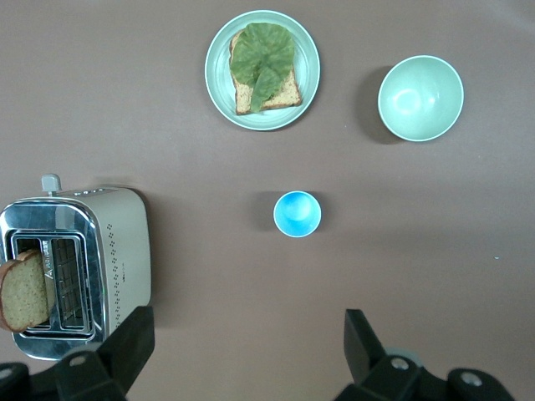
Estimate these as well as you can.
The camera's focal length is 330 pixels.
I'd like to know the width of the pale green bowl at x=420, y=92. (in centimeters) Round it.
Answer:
13 centimeters
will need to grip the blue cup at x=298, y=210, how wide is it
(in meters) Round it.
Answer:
0.08 meters
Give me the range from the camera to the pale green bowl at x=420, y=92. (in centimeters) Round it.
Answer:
56 centimeters
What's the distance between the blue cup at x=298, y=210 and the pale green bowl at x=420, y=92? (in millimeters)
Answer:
299 millimeters
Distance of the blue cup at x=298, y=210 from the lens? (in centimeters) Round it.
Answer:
60 centimeters
